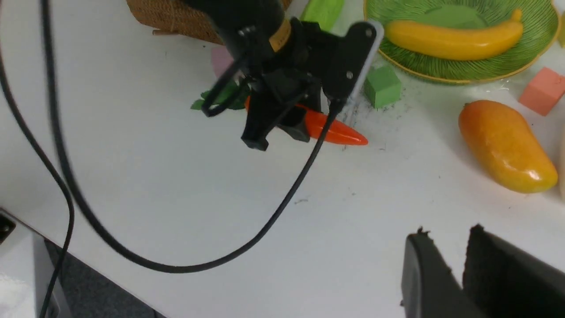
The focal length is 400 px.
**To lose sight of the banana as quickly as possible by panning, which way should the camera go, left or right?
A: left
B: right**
A

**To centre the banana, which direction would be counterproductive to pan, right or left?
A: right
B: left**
B

